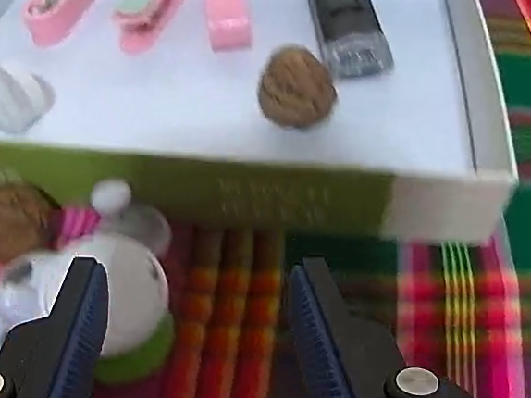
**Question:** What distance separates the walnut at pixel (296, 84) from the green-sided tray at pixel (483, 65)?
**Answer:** roughly 69 millimeters

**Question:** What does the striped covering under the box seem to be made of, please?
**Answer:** Woven fabric

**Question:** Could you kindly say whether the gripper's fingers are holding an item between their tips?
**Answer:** No, they aren't.

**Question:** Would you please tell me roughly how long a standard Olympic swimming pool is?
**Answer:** About 50 metres

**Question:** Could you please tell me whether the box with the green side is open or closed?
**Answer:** The box is open at the top.

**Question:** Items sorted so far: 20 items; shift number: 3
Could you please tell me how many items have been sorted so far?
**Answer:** So far, 20 items have been sorted.

